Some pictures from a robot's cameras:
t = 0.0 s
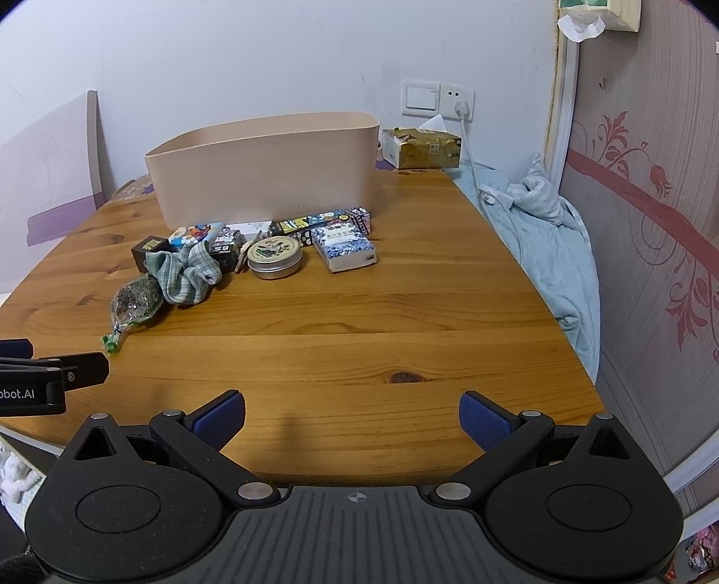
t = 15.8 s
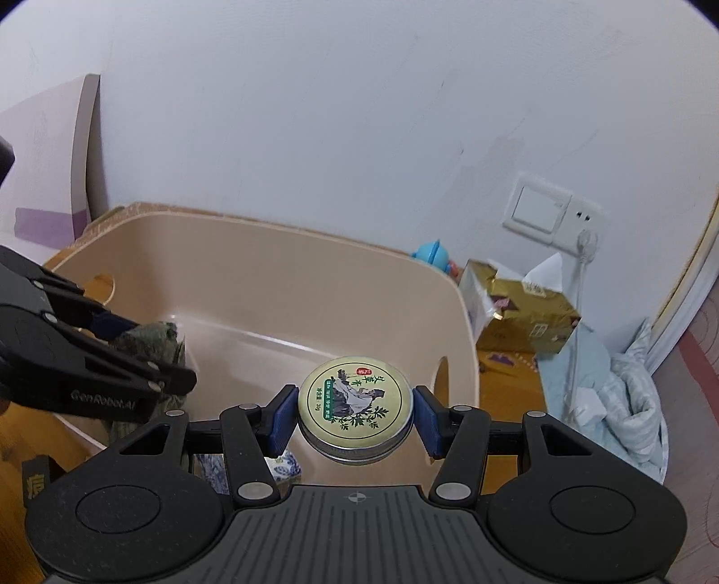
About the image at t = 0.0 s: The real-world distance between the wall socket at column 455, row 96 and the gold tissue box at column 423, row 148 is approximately 23.5 centimeters.
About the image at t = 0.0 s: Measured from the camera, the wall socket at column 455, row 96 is 63.0 centimeters away.
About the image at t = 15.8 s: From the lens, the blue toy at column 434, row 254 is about 39.8 centimeters away.
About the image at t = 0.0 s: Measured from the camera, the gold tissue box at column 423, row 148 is 55.6 centimeters away.
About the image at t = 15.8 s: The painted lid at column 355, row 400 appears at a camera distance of 13.1 centimeters.
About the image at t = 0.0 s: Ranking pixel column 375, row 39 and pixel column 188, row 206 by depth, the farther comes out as pixel column 375, row 39.
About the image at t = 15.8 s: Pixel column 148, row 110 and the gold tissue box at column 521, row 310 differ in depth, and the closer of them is the gold tissue box at column 521, row 310.
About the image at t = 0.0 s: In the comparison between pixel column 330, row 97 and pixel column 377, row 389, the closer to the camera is pixel column 377, row 389.
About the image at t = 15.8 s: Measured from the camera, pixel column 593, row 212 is 39.6 centimeters away.
